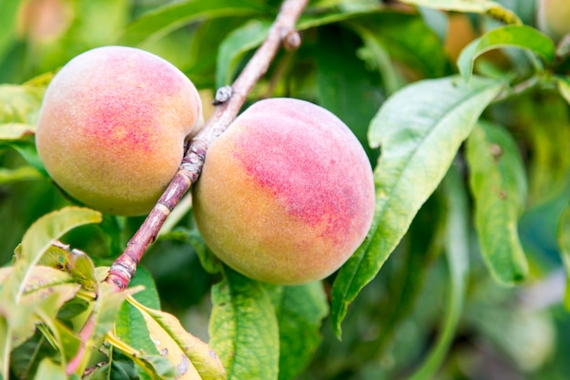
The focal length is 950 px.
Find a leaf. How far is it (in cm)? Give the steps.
Pixel: (410, 167)
Edge pixels: (333, 325), (455, 77)
Apparent size = √((455 − 333)² + (325 − 77)²) = 276 px
Real size ≈ 10.8 cm
Distance from the camera = focal length × real size ÷ apparent size = 950 × 10.8 ÷ 276 = 37.2 cm
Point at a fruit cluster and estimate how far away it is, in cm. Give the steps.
Pixel: (246, 172)
Edge pixels: (44, 98), (369, 227)
Apparent size = √((369 − 44)² + (227 − 98)²) = 350 px
Real size ≈ 12.1 cm
Distance from the camera = focal length × real size ÷ apparent size = 950 × 12.1 ÷ 350 = 32.8 cm
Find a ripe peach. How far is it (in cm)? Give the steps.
Pixel: (284, 193)
Edge pixels: (260, 279), (311, 104)
Apparent size = √((311 − 260)² + (279 − 104)²) = 182 px
Real size ≈ 6.3 cm
Distance from the camera = focal length × real size ÷ apparent size = 950 × 6.3 ÷ 182 = 32.9 cm
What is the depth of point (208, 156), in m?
0.34
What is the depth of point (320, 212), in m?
0.33
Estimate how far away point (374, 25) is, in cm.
46.1
